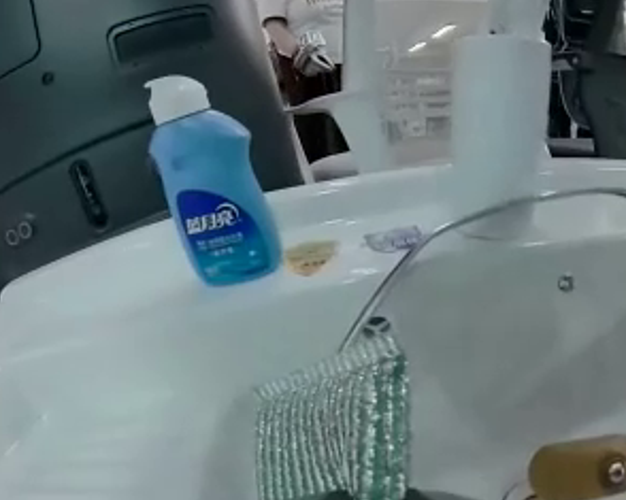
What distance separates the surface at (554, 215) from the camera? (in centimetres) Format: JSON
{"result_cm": 19.1}
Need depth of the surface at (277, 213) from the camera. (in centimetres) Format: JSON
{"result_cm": 25.2}
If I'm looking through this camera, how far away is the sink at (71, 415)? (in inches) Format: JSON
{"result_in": 6.7}
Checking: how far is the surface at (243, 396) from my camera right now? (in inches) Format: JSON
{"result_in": 7.3}
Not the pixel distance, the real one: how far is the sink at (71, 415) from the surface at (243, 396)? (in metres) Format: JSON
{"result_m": 0.118}
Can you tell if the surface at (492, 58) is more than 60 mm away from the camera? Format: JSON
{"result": true}
